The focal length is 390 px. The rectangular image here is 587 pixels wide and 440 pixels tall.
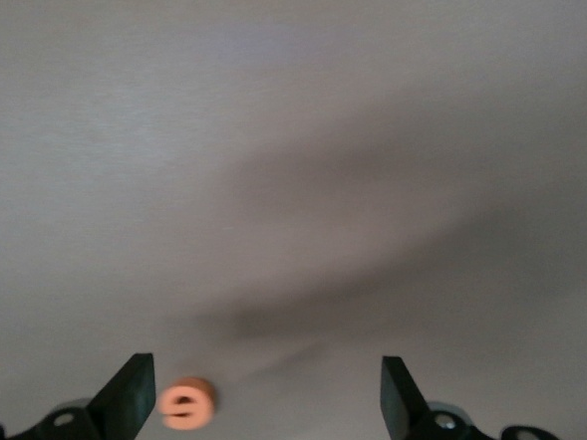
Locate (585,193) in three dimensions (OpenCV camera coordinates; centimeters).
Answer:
(13.8, -1.3, 17.9)

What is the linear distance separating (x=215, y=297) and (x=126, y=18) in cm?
13.2

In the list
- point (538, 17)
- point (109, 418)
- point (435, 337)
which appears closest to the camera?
point (109, 418)

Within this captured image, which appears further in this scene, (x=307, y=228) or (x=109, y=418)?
(x=307, y=228)

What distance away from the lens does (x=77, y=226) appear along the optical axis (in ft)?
0.60

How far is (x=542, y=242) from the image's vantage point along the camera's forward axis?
18.4 cm

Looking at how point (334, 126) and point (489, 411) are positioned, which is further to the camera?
point (489, 411)

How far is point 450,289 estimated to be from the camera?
189mm

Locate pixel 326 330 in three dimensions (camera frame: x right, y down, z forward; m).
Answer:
(0.017, 0.056, 0.194)

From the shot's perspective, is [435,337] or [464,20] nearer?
[464,20]

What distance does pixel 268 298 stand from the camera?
19.1cm

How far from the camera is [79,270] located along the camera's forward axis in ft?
0.62

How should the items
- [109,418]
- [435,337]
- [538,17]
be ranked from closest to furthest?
1. [109,418]
2. [538,17]
3. [435,337]

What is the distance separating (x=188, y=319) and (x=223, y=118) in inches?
3.92

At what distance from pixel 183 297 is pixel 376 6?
0.524 feet

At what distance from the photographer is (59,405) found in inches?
7.95

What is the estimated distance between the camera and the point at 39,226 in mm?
184

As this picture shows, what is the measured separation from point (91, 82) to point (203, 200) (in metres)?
0.07

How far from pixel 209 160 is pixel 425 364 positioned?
149 millimetres

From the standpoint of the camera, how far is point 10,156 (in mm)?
178

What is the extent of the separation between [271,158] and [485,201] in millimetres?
103

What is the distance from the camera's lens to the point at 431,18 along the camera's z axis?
0.541 ft

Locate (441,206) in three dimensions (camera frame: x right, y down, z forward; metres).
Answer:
(0.070, -0.006, 0.181)
